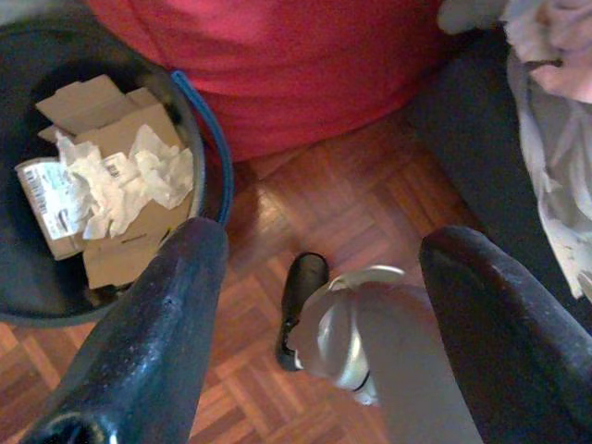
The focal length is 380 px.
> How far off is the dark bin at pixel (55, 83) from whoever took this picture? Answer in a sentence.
The camera is 42cm from the dark bin at pixel (55, 83).
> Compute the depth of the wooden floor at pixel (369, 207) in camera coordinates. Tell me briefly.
Approximately 64cm.
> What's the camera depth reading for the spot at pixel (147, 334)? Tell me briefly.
Roughly 6cm from the viewpoint.
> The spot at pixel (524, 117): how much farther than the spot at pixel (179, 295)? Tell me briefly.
Roughly 33cm.
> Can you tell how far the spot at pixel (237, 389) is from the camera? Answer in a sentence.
Its depth is about 63cm.
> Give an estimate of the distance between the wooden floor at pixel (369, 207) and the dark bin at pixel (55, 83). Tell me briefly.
Estimated: 48cm.
